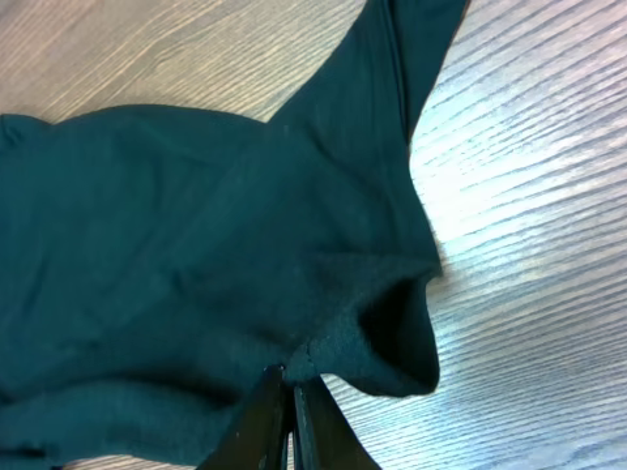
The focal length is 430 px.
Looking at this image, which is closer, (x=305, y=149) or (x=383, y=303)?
(x=383, y=303)

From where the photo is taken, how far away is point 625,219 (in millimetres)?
244

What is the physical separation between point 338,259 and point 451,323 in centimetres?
8.3

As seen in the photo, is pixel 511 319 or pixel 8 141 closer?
pixel 511 319

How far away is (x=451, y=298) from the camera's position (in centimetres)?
27.3

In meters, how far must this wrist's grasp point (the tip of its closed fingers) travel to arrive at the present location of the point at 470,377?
0.21

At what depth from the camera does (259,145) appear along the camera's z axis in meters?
0.32

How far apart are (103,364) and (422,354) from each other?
0.908 feet

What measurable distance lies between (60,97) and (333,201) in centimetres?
30.3

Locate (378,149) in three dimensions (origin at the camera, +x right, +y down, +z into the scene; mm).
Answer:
(43, -58, 291)

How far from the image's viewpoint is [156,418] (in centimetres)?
33.7

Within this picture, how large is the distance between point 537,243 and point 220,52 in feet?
0.89

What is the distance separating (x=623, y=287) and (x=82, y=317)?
1.339ft

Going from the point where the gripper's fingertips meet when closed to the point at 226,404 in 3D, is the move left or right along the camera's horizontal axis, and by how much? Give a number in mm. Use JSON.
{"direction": "left", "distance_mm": 61}

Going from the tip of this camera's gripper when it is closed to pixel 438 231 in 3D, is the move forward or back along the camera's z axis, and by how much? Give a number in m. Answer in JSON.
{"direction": "forward", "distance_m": 0.182}

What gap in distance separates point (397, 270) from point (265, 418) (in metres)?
0.22

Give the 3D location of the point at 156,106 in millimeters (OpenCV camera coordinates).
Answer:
(-136, -111, 356)

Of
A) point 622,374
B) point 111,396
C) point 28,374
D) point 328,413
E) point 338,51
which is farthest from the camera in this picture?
point 28,374

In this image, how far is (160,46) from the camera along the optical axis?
0.36m

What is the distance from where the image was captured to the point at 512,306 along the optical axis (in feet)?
0.86

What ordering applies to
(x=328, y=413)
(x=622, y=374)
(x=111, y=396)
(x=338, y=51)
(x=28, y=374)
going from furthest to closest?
(x=28, y=374) > (x=111, y=396) > (x=338, y=51) > (x=622, y=374) > (x=328, y=413)

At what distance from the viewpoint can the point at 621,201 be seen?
24.5cm

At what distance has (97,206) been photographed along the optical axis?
1.234ft

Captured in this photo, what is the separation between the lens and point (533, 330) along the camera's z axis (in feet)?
0.84

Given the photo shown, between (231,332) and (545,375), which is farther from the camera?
(231,332)

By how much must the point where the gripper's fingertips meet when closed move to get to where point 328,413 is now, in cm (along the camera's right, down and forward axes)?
(0.8, -0.6, -2.6)

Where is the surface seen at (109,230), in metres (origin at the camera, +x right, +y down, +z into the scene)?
(-0.184, -0.004, 0.371)
